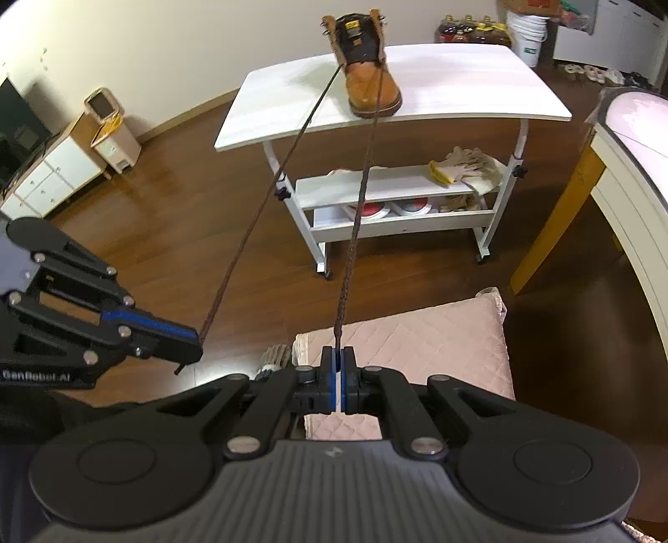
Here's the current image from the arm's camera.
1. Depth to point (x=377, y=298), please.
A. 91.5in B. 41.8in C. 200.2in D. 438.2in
B
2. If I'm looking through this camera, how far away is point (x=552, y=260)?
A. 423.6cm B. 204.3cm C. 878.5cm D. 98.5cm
D
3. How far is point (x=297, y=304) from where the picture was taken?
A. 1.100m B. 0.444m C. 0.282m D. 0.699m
A
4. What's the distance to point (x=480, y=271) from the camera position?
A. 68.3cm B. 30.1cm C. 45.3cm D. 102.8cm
D
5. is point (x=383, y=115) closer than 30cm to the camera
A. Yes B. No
B
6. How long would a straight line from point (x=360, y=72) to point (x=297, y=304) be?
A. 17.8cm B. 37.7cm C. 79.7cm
C
